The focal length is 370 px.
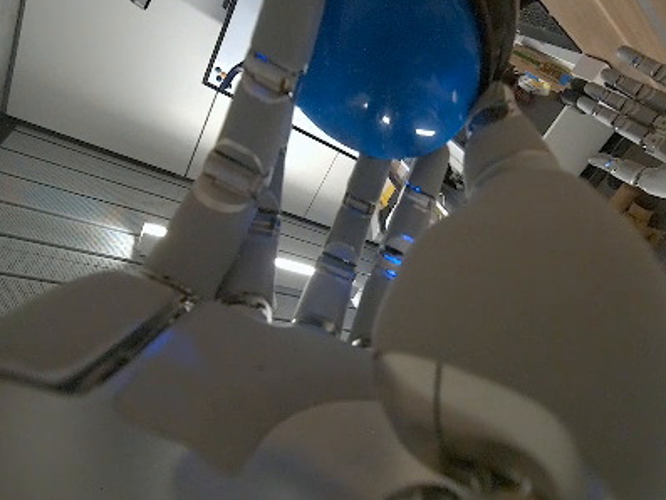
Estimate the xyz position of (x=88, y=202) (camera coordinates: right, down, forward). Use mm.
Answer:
(-1192, -224, 2017)

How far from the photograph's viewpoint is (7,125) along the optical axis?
2.15m

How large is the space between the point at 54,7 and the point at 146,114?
1.867ft

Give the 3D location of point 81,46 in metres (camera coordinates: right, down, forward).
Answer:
(-1.281, -0.982, 2.093)

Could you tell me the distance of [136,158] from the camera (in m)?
2.47

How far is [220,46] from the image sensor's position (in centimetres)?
197.0

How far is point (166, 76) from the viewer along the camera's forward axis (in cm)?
225.6

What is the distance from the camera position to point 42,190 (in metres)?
1.93

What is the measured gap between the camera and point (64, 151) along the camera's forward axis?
7.256 ft

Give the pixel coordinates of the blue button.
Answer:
(391, 51)

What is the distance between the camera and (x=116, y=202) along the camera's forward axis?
2.12m

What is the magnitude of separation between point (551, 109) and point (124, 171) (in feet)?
8.33

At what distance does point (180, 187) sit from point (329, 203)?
103.1 cm

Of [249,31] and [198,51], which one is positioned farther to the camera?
[198,51]

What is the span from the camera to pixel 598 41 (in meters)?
0.67

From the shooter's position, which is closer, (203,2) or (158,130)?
(203,2)

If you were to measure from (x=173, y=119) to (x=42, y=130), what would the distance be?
0.65 metres
